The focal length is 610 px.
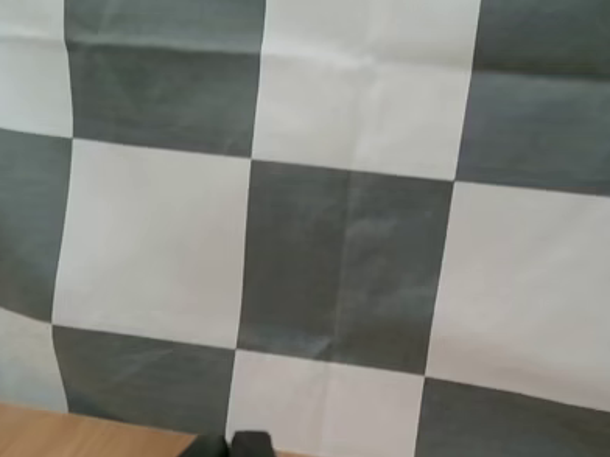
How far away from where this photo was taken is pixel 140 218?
1.644ft

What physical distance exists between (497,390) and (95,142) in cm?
38.0

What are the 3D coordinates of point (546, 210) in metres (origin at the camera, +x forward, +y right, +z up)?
(0.435, 0.173, 0.012)

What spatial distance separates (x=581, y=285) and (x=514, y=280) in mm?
46

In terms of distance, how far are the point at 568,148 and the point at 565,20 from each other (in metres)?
0.084

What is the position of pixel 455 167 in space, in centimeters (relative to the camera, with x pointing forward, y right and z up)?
(45.0, 11.0, 4.4)

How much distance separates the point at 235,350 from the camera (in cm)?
49.7

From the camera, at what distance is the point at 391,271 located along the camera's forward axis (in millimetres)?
469

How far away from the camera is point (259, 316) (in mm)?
494

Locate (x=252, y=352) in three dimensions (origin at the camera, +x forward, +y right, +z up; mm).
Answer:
(495, -43, -103)

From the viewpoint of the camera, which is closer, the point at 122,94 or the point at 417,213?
the point at 417,213

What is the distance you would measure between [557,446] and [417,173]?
0.240 meters

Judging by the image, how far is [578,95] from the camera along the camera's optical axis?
42.2 centimetres

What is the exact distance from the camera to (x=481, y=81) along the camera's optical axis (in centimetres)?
43.8

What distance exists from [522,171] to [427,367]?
6.50 inches

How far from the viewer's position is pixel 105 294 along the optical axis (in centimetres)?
50.7

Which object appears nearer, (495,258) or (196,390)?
(495,258)

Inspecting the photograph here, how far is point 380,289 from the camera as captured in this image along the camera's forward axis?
1.551ft

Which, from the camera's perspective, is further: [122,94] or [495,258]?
[122,94]

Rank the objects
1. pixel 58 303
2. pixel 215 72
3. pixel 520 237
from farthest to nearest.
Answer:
pixel 58 303
pixel 215 72
pixel 520 237

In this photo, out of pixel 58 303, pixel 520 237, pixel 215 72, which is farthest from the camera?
pixel 58 303

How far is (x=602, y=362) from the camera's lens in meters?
0.437

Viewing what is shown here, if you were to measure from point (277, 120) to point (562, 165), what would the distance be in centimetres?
21.0
